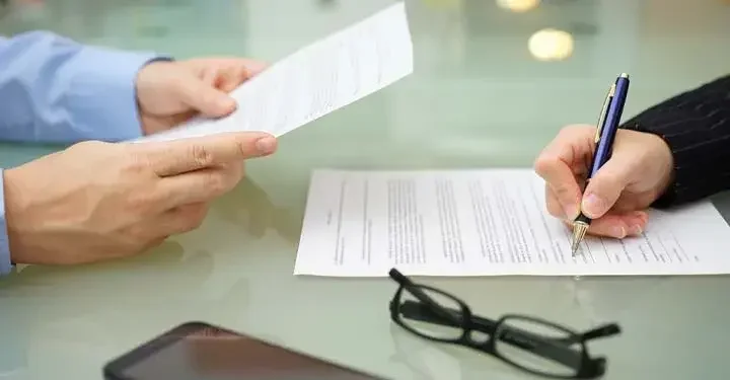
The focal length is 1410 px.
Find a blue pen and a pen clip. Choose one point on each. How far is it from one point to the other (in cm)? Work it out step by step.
Blue pen: pixel (603, 146), depth ~ 100.9 cm
Pen clip: pixel (604, 112), depth ~ 102.0 cm
Offset in the image plane ~ 2.5 cm
Depth offset = 102.0 - 100.9 = 1.1 cm
Total distance = sqrt(offset in the image plane**2 + depth offset**2) = sqrt(2.5**2 + 1.1**2) = 2.7 cm
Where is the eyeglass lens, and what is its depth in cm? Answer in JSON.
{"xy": [427, 316], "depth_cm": 90.3}
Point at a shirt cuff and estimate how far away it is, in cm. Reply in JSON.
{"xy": [107, 94], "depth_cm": 123.2}
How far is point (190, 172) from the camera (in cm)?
99.8
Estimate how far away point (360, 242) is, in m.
1.009
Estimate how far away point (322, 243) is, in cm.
101.0
